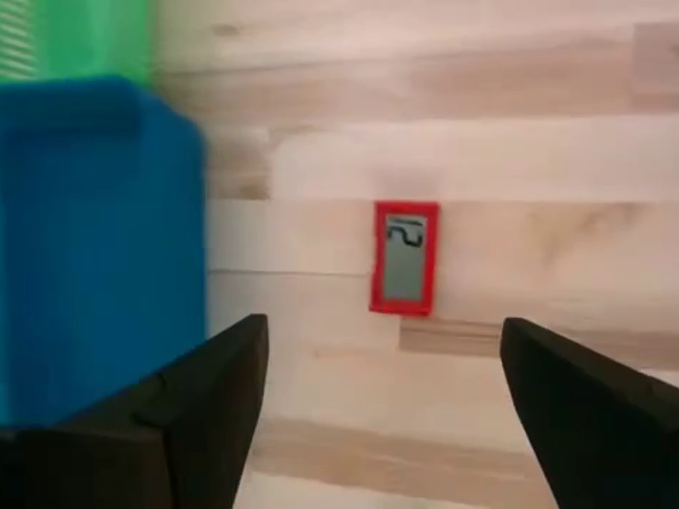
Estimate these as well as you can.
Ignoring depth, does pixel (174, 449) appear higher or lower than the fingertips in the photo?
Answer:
Lower
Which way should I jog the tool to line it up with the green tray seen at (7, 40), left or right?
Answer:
Left
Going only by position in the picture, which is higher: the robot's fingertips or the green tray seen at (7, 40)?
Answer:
The green tray seen at (7, 40)
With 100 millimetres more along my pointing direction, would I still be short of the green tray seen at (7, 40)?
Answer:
Yes
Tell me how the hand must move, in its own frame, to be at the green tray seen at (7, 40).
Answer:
Left 224 millimetres, up 82 millimetres, forward 223 millimetres
